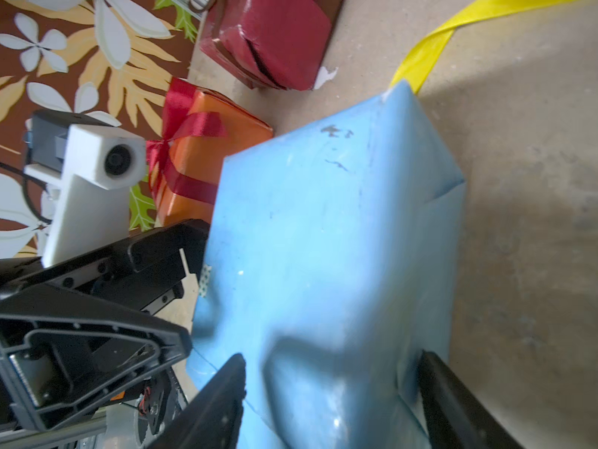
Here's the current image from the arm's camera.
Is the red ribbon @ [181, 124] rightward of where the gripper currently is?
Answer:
Nope
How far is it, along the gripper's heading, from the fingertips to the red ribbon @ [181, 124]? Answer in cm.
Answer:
19.7 centimetres
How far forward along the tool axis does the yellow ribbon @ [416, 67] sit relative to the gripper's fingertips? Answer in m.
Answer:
0.129 metres
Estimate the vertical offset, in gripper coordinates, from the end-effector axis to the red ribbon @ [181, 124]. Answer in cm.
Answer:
Up by 6.0 centimetres
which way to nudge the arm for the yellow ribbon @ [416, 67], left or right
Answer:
Right
